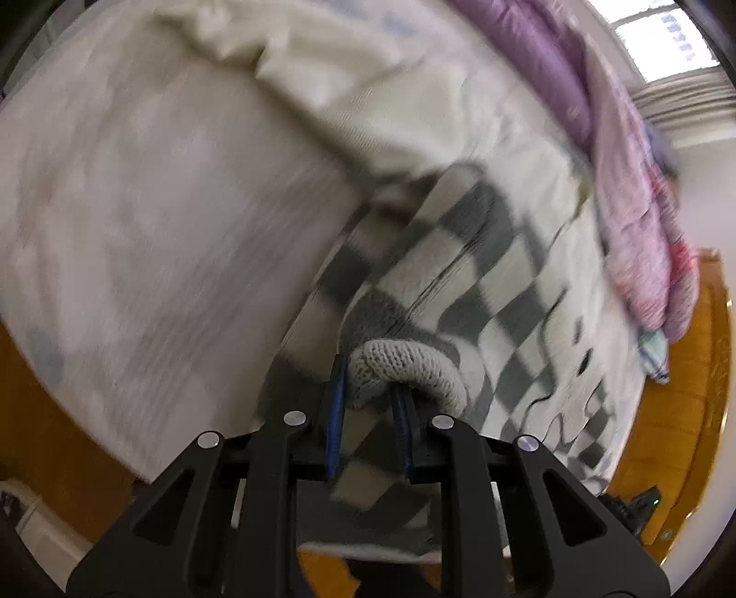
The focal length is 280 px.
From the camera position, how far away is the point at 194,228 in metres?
0.178

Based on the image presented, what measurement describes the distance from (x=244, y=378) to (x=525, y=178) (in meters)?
0.398

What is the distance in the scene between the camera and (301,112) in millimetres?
189

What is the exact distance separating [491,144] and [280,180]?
258 millimetres

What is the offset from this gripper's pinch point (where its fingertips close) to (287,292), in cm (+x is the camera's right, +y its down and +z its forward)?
(-6.4, -3.8, 9.1)

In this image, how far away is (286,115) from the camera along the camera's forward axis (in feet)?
0.622

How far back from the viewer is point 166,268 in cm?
17.3

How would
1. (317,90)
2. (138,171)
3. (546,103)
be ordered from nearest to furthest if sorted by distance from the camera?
(138,171)
(317,90)
(546,103)

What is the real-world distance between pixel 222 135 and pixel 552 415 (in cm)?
51.2

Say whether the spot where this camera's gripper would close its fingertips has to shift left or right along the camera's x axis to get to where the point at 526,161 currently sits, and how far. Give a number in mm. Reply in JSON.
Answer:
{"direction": "right", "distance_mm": 226}

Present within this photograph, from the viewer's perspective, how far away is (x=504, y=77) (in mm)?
380

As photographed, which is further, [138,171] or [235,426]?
[235,426]

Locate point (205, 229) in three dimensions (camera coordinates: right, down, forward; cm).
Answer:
(-12.0, -5.0, 18.2)

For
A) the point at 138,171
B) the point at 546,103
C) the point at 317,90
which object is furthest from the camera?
the point at 546,103

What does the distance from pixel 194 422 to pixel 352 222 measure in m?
0.219

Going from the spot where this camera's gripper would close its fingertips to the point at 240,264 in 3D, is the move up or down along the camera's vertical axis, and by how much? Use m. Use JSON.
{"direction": "up", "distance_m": 0.060}

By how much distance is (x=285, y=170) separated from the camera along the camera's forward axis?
0.650 feet

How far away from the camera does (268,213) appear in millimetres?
203

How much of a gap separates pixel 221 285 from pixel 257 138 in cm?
11.8

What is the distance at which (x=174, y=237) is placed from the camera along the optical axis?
171 mm

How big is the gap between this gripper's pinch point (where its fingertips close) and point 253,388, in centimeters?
13.3

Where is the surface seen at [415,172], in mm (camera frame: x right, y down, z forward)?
(42, -108, 226)

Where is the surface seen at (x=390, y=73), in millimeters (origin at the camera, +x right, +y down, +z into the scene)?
(23, -214, 208)

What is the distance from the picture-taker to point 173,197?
16.3 centimetres

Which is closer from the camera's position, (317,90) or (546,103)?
(317,90)

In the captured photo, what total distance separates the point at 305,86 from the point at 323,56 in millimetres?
43

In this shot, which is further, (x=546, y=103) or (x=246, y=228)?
(x=546, y=103)
